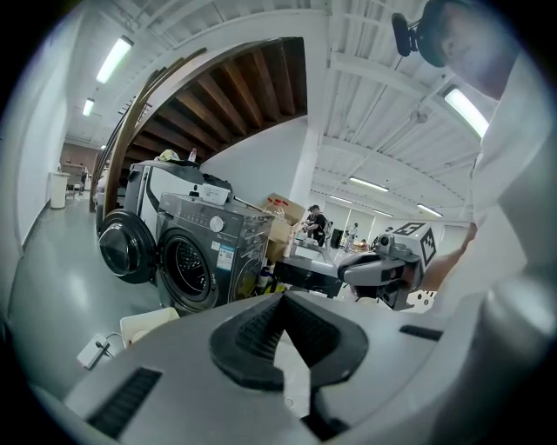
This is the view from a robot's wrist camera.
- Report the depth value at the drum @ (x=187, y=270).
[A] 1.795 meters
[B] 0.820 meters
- B
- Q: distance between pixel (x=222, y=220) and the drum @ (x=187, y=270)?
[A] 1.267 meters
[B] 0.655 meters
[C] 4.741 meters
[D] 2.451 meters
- B
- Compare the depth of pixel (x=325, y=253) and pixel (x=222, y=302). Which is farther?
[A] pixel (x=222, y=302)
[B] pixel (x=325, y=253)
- B
